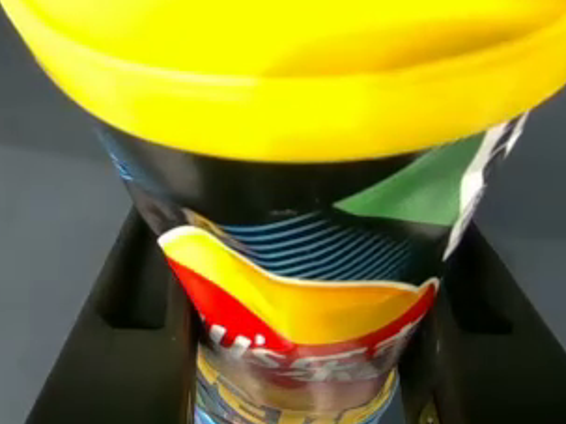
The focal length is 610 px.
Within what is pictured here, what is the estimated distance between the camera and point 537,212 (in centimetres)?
29.2

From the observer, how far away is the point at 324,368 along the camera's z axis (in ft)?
0.280

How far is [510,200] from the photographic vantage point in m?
0.295

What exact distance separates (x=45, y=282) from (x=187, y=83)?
249 mm

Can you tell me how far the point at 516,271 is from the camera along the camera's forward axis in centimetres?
27.8

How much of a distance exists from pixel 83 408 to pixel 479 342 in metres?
0.050

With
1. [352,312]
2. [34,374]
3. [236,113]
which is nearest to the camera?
[236,113]

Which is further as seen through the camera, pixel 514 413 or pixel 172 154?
pixel 514 413

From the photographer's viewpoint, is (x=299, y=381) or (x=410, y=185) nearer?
(x=410, y=185)

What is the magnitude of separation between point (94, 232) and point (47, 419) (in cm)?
22.2

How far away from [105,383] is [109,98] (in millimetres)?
40

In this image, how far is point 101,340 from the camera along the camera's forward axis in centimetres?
8.1

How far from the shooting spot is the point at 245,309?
0.073 m

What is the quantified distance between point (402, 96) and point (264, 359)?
0.048 meters

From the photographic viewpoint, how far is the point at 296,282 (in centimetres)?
6.6

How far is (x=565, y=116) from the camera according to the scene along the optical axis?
31.7 centimetres

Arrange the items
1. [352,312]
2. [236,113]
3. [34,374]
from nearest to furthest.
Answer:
[236,113] < [352,312] < [34,374]

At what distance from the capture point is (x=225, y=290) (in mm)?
71

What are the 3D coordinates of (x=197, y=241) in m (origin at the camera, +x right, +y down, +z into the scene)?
(-0.009, 0.003, 0.065)

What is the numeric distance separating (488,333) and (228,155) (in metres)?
0.053

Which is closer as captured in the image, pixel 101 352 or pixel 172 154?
pixel 172 154

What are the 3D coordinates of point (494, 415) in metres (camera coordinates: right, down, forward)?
(0.024, 0.023, 0.074)

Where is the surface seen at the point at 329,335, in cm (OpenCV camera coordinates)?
(0.6, 1.5, 7.6)
